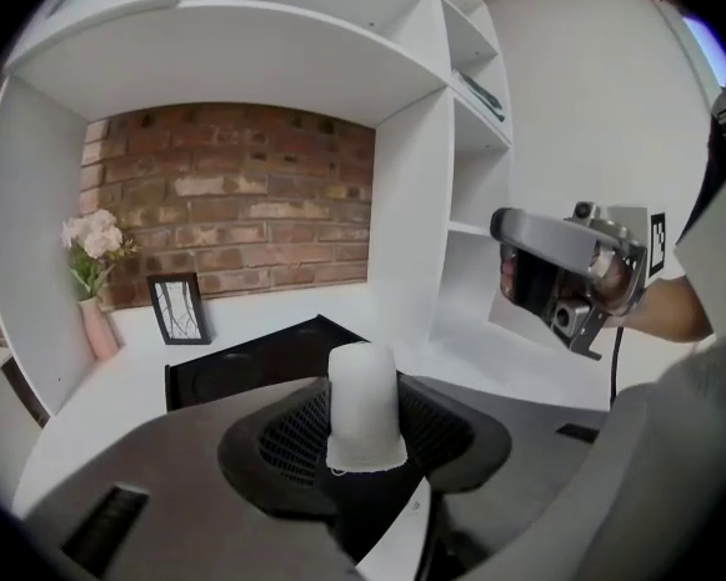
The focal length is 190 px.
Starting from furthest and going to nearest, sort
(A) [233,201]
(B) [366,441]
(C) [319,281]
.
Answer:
(C) [319,281], (A) [233,201], (B) [366,441]

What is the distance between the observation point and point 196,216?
1.169ft

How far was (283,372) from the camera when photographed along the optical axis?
0.207 meters

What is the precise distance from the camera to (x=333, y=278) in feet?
1.913

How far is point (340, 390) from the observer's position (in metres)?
0.092

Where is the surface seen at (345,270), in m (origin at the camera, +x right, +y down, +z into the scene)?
(-0.056, -0.064, 0.595)

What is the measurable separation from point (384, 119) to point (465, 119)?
0.197 meters

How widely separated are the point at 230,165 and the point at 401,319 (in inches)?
22.19

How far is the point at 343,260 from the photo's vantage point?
1.906 ft

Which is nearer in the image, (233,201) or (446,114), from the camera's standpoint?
(446,114)

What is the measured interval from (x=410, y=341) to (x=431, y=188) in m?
0.320

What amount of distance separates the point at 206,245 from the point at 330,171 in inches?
15.27

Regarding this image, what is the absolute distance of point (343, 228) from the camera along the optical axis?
1.797 ft

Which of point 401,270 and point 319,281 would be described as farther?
point 319,281

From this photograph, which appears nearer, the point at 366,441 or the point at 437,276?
the point at 366,441

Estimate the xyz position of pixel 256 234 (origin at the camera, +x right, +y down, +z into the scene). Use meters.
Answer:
(-0.278, -0.145, 0.442)

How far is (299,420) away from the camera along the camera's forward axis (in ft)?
0.215

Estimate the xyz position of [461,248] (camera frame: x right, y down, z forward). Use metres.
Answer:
(0.296, -0.126, 0.519)

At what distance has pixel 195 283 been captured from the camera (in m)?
0.309

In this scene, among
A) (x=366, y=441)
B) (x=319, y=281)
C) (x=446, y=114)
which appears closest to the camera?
(x=366, y=441)

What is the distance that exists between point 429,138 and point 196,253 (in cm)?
59.1

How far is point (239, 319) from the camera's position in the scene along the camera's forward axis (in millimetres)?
396
